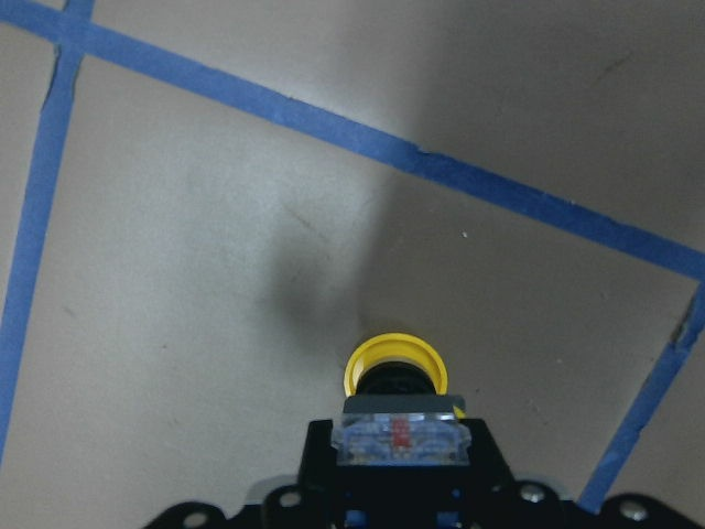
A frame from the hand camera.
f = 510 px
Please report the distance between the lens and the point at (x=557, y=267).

approx. 0.188 metres

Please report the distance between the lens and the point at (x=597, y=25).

approx. 0.166 metres

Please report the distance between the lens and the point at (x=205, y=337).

approx. 0.196 metres

